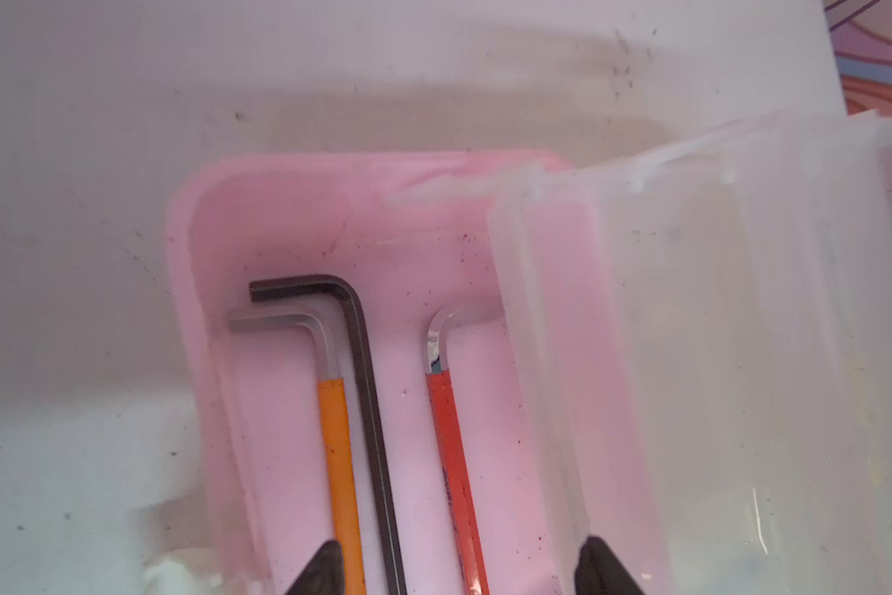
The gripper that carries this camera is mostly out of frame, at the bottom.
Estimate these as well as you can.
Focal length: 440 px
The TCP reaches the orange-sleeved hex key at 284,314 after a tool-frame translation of 0.07 metres to the left, 0.00 metres up and 0.11 metres forward.
